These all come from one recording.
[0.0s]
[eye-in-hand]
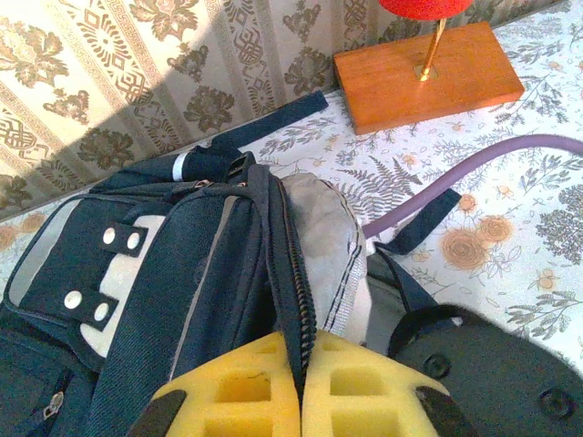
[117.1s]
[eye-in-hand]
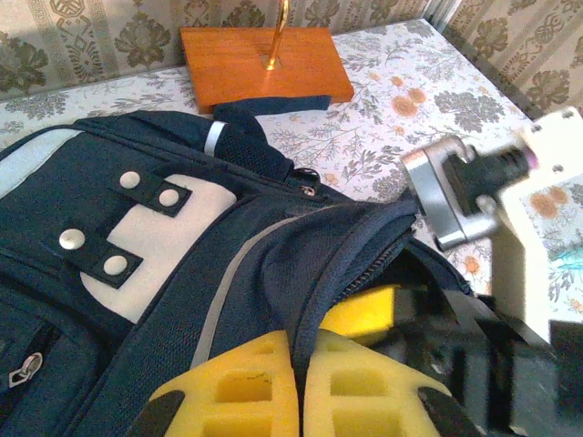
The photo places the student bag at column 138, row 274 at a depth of 9.0 inches.
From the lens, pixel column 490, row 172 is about 4.8 inches away.
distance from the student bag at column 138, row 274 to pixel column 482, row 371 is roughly 8.0 inches
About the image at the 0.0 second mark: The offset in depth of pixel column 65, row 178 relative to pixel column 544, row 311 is 5.5 inches.
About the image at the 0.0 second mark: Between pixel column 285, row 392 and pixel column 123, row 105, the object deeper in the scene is pixel column 123, row 105.
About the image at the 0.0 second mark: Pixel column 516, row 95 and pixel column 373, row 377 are 19.0 inches apart.
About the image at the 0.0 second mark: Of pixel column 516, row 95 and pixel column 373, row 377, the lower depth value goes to pixel column 373, row 377.
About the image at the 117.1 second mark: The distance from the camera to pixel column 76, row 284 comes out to 8.7 inches.
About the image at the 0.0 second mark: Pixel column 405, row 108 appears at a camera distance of 17.1 inches.
